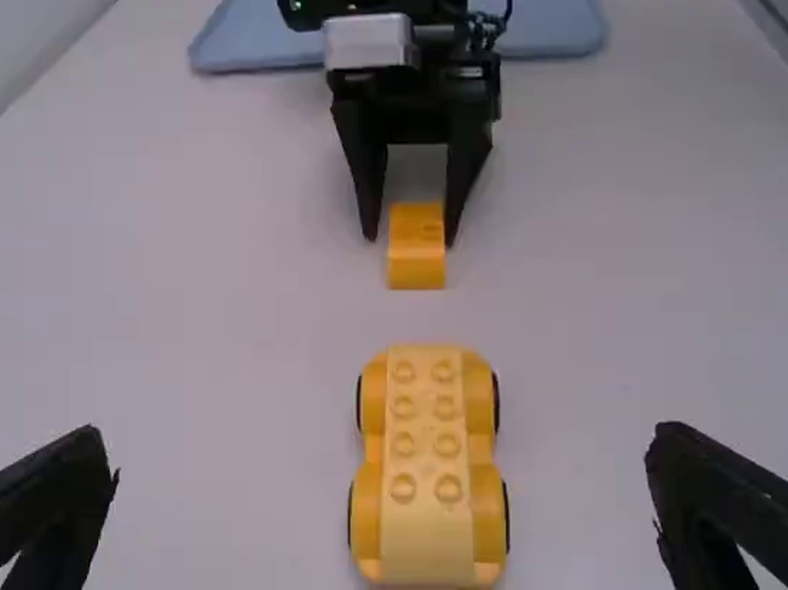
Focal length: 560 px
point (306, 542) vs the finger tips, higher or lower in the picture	lower
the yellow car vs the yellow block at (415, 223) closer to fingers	the yellow car
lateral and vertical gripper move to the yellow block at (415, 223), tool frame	0.021 m right, 0.053 m down
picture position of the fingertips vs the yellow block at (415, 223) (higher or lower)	lower
